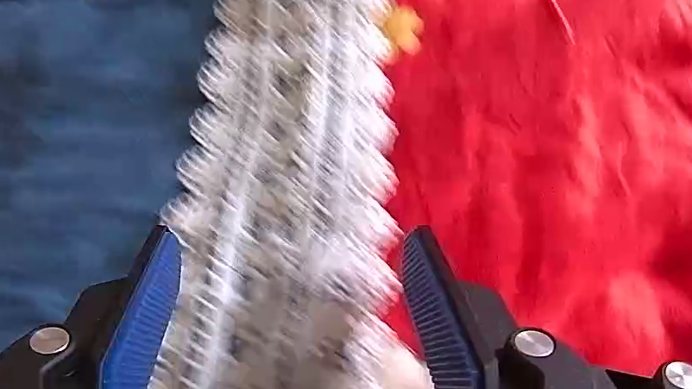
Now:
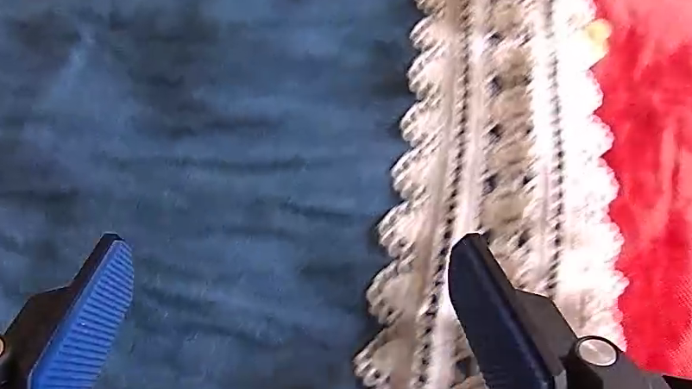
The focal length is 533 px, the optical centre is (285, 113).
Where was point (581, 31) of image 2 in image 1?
[374, 24]
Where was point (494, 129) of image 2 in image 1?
[274, 127]
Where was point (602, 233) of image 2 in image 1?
[372, 214]
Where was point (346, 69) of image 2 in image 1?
[149, 89]
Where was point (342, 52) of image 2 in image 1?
[146, 74]
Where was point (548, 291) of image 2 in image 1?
[306, 273]
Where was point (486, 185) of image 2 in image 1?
[261, 179]
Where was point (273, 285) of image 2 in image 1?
[81, 282]
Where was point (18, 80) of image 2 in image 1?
out of view
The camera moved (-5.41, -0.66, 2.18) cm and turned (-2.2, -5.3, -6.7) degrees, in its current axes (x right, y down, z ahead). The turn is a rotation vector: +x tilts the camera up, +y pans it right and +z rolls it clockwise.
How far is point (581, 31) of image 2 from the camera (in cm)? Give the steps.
Same point in image 1: (374, 24)
Lens distortion: too large to triangulate
Depth ≈ 17.1 cm
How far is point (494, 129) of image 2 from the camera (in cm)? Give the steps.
Same point in image 1: (274, 127)
Lens distortion: too large to triangulate
Depth ≈ 16.0 cm
